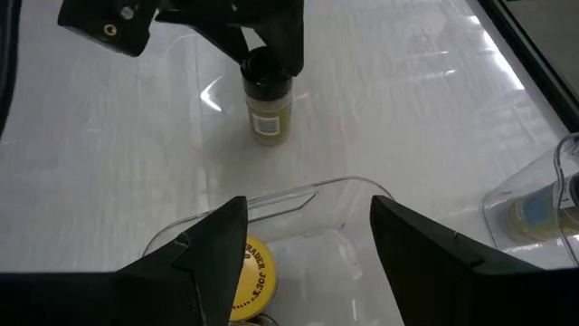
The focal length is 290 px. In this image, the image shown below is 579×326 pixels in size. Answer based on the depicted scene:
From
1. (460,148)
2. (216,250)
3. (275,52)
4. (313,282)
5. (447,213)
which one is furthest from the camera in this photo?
(460,148)

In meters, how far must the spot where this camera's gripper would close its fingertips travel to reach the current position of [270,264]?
0.08

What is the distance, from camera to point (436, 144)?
0.35 meters

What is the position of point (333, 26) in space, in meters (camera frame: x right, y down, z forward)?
(0.063, -0.189, 0.413)

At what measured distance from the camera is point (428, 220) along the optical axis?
0.279 ft

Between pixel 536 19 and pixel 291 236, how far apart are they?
1.499ft

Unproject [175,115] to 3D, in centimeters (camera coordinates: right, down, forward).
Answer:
(-13.4, -5.5, 35.1)

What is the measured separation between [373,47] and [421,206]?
0.726 feet

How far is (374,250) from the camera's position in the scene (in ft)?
0.98

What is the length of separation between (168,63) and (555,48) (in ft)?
1.67

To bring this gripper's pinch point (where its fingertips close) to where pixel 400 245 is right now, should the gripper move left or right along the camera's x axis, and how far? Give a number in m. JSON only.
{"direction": "right", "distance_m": 0.022}

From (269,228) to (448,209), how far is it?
0.634ft

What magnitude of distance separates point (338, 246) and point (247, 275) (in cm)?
14.7

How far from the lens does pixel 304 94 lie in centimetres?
36.8

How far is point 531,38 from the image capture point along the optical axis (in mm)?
396

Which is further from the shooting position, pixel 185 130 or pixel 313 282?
pixel 185 130

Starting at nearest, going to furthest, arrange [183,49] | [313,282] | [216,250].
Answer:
[216,250]
[313,282]
[183,49]

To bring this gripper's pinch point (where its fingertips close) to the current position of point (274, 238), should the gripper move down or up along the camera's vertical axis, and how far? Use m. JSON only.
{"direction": "down", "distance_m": 0.060}

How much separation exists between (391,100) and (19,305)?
0.38 metres

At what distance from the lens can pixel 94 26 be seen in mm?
147

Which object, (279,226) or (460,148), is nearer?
(279,226)

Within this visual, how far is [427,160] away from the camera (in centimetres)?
33.9

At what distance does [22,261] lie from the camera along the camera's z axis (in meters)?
0.28

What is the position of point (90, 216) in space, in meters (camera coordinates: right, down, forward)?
(-0.205, 0.057, 0.304)

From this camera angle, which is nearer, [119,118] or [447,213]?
[447,213]

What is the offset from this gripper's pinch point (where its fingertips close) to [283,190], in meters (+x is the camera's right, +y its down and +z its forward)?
(-0.016, 0.013, 0.212)

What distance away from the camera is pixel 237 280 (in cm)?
9.2
